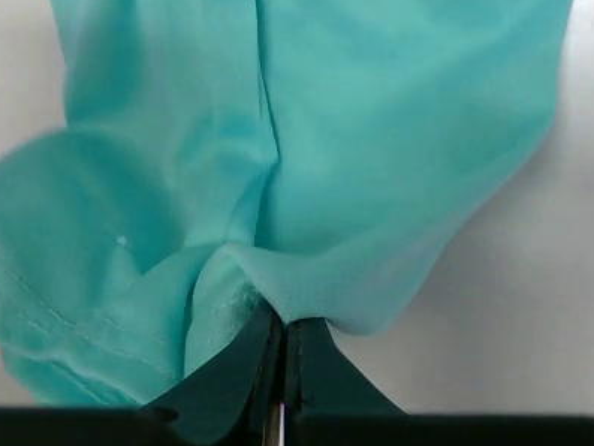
The range from the camera to the spot at (421,133) is 224 mm.
The camera depth at the spot at (379,30) is 219 mm.
Measured from the camera, the spot at (35,261) is 181 mm away.
The distance between the lens and the spot at (14,133) is 303 mm.
Taking depth into account, the spot at (14,133) and the spot at (576,388) are 289 mm apart.
Between the spot at (325,172) and the spot at (379,30), the distance is 59 mm.
The distance between the camera and the spot at (454,376) comes out to 247 mm.
The spot at (35,261) and the spot at (454,376) sit about 171 mm from each other.
